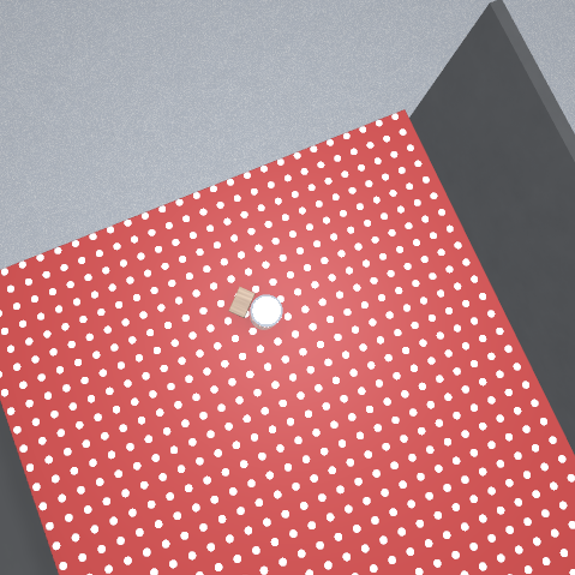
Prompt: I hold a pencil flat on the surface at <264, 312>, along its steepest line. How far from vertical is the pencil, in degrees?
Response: 90 deg

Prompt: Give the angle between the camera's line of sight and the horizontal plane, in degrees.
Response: 81 deg

